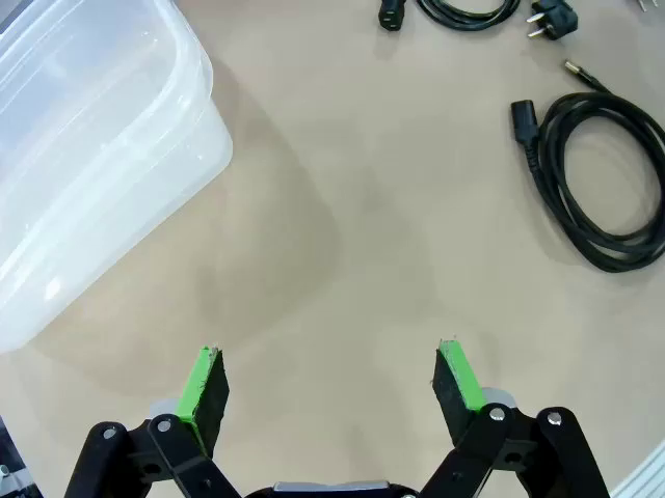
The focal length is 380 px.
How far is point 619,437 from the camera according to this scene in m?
0.208

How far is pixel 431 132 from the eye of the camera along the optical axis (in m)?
0.248

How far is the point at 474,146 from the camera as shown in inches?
9.60

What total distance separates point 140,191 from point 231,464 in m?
0.196

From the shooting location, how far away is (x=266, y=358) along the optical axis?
244mm

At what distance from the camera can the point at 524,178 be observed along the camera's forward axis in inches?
9.36

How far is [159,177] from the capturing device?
0.193 meters

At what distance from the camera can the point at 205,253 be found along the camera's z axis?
0.256 meters

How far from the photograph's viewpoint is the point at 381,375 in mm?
235

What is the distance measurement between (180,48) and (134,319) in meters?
0.199

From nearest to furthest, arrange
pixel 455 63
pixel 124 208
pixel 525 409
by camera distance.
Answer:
pixel 124 208
pixel 525 409
pixel 455 63

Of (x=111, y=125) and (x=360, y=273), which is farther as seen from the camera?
(x=111, y=125)

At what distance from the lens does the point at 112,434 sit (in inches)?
3.25

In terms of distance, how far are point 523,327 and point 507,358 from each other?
0.077ft

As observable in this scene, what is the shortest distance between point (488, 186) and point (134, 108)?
0.285 m

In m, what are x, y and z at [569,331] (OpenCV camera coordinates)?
(0.166, 0.052, 0.223)

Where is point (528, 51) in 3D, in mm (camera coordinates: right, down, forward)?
(161, -168, 247)

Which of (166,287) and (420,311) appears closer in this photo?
(420,311)

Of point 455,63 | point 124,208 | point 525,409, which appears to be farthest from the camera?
point 455,63

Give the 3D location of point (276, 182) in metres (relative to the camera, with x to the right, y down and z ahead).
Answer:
(-0.038, -0.052, 0.256)

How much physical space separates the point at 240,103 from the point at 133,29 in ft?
0.440

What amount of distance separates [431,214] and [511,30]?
182mm
